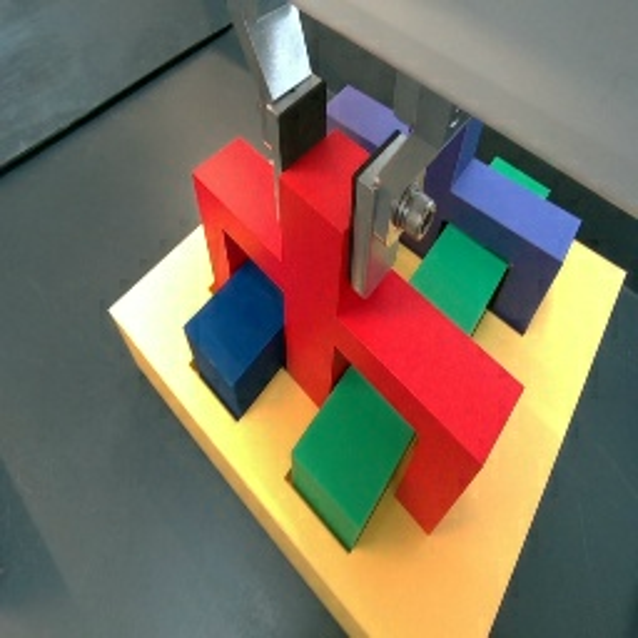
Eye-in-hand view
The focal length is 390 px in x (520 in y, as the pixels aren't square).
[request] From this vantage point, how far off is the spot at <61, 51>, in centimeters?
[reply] approx. 38.3 cm
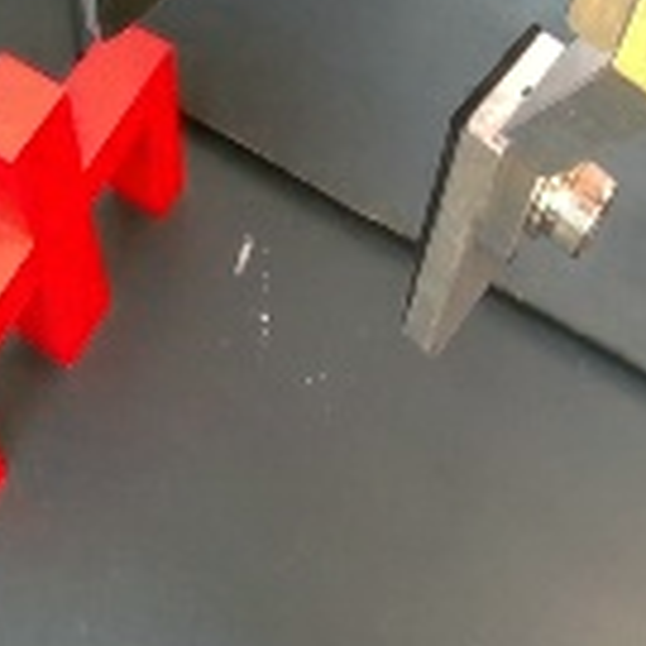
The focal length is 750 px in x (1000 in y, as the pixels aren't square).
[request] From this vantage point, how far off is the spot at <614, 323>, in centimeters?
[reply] approx. 33.3 cm
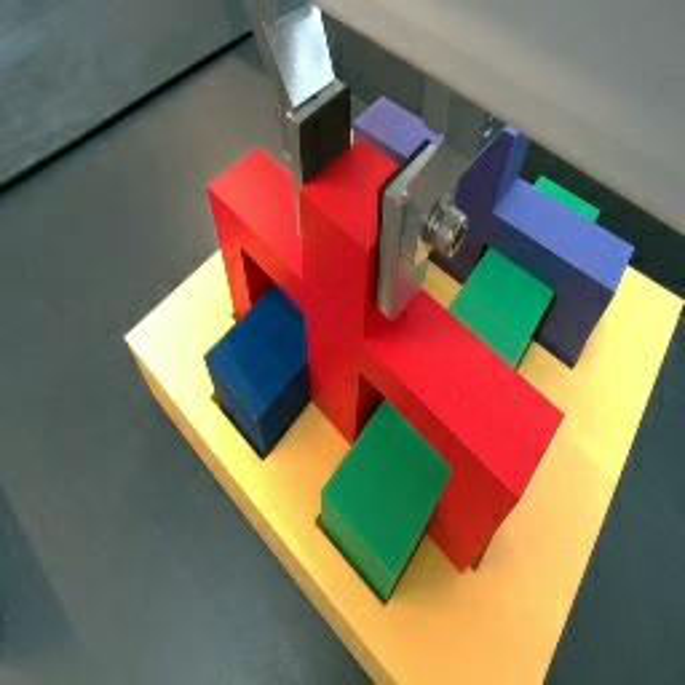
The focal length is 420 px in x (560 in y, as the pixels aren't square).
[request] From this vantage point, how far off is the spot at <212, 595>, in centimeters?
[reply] approx. 22.1 cm
